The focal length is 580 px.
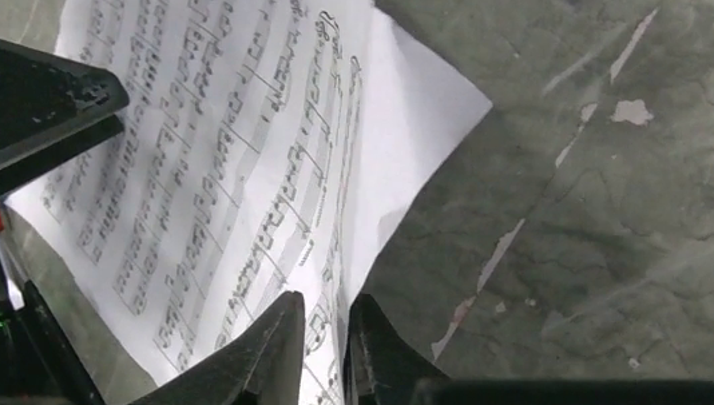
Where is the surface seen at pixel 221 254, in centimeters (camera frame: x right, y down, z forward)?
(-5.6, 2.2, 23.8)

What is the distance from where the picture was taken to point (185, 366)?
0.838 ft

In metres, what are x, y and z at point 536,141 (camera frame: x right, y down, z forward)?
(0.047, -0.016, 0.155)

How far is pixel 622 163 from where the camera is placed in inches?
5.57

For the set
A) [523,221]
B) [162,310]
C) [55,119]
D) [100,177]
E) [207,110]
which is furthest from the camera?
[100,177]

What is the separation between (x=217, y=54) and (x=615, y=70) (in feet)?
0.502

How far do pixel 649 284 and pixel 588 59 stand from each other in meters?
0.057

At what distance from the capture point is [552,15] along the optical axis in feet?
0.498

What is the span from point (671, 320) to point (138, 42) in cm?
24.6

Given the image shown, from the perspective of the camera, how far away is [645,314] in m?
0.138

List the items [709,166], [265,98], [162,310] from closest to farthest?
[709,166] → [265,98] → [162,310]

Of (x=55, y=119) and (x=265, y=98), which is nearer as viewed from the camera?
(x=55, y=119)

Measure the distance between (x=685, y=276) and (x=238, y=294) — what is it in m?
0.158

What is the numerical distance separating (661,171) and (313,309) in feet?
0.384

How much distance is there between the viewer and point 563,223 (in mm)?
150

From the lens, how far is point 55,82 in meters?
0.194

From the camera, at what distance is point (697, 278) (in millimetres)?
131

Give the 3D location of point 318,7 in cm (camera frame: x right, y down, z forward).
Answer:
(-1.3, -6.5, 19.8)

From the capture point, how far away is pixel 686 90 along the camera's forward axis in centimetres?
13.3

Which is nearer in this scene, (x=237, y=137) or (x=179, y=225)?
(x=237, y=137)

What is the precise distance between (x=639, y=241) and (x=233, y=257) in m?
0.150

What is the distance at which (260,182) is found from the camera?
0.720 feet

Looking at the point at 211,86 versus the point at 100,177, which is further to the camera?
the point at 100,177
